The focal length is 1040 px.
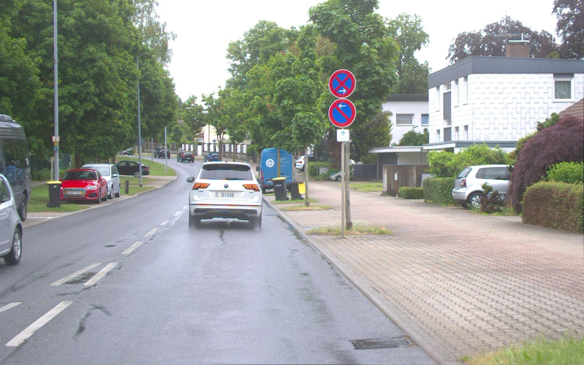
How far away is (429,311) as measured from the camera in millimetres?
10342

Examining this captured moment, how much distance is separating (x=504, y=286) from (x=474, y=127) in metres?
47.5

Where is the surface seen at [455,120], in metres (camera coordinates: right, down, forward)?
(10.21, -3.56, 64.42)

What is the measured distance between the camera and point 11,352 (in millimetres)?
8497

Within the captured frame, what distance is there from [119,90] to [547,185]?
23.4 meters

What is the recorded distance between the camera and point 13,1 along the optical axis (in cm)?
2365

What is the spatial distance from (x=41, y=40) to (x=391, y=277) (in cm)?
3081

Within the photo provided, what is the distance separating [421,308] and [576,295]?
1775mm

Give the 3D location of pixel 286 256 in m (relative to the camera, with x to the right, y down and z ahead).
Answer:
(-0.06, 1.27, 17.12)

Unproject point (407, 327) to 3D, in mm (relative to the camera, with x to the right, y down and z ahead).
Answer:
(1081, 1367, 9629)

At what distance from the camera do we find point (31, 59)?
115ft

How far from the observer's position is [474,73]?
193 ft

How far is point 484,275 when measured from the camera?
1353cm

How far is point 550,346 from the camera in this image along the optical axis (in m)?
7.57

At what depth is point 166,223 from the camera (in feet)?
81.8

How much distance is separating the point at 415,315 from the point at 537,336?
1.76 meters

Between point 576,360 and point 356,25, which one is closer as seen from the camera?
point 576,360

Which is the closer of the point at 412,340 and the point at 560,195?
the point at 412,340

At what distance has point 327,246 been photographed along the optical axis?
62.8 feet

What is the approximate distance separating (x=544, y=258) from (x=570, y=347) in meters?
8.25

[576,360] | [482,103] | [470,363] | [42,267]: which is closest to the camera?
[576,360]

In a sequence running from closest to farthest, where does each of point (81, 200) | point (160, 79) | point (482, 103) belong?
point (81, 200) < point (482, 103) < point (160, 79)
